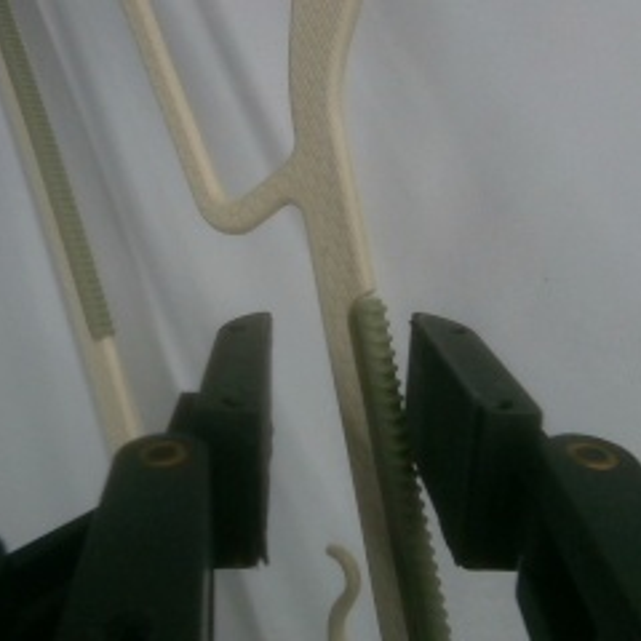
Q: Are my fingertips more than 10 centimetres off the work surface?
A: No.
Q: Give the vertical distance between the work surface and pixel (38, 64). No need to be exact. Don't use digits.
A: Zero centimetres.
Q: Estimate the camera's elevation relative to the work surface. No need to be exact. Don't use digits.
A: Seventeen centimetres.
